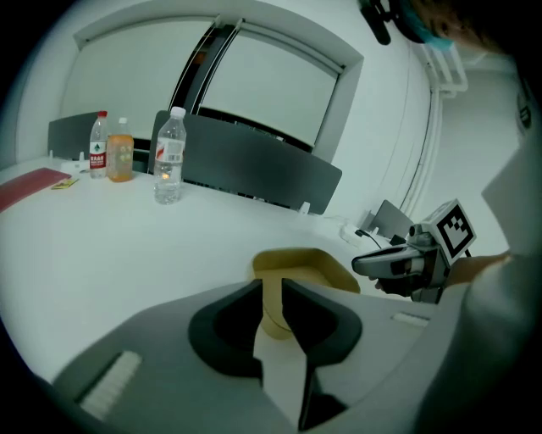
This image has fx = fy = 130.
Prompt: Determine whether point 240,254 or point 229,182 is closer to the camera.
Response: point 240,254

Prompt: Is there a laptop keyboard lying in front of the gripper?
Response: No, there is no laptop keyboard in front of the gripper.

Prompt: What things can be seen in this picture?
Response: There are several plastic bottles, a yellowish open bin, grey panels, a white table, covered windows, a device with a black-and-white square marker, and dark gripper fingers.

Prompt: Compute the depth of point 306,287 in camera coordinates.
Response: 8.9cm

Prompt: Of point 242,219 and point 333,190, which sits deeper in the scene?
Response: point 333,190

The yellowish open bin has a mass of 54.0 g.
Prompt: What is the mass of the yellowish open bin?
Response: 54.0 g

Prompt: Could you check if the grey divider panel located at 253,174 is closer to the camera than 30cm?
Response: no

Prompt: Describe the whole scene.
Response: A dark gripper points toward a yellowish open bin on a white table. Plastic bottles stand on the far left side in front of grey panels, with covered windows behind them. On the right, a device carrying a black-and-white square marker is near a person's arm.

